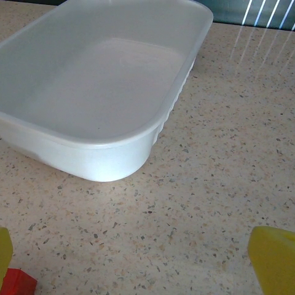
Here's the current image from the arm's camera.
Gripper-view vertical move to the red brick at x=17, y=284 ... down
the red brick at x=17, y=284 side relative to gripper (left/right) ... left
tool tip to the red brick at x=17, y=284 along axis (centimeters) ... 1.4
